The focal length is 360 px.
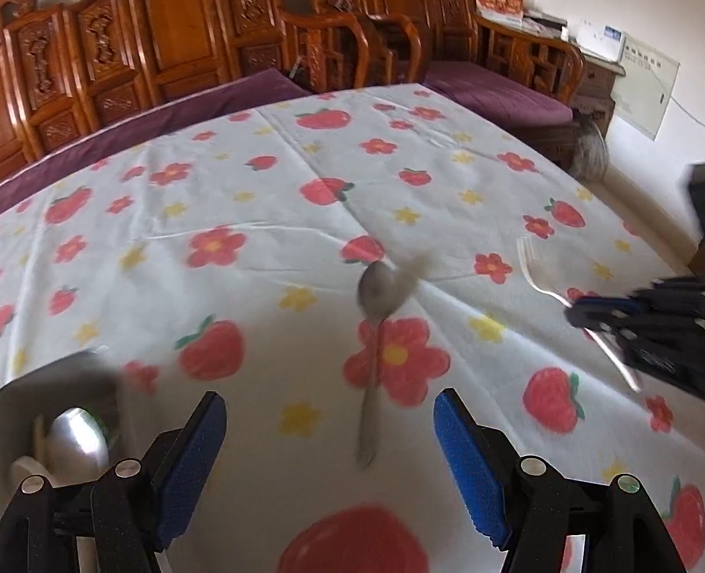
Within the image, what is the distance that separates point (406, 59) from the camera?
2.478 ft

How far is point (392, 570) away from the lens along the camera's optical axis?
14.4 centimetres

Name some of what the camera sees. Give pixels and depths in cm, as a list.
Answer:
- metal tray [39, 391]: 15.8 cm
- metal spoon [372, 349]: 23.6 cm
- flowered cloth [272, 200]: 34.4 cm

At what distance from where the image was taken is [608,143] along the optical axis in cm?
133.5

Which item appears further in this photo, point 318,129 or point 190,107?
point 190,107

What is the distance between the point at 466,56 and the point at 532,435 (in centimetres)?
152.8

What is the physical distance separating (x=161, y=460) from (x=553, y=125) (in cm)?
118.1

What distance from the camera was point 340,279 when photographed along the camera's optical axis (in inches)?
10.86

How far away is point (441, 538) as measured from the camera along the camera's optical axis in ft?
0.511

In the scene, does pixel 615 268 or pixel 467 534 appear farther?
pixel 615 268

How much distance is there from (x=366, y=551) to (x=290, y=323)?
157 millimetres

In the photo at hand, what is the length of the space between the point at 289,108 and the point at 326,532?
55.3cm

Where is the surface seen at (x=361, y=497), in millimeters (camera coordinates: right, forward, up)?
(7, 172, -115)

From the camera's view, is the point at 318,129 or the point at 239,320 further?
the point at 318,129

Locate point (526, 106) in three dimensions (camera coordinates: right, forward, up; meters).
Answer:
(0.501, 0.843, 0.513)

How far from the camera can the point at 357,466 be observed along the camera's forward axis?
18.4cm

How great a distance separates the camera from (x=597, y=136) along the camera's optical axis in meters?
1.288

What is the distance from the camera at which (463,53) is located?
1.218m
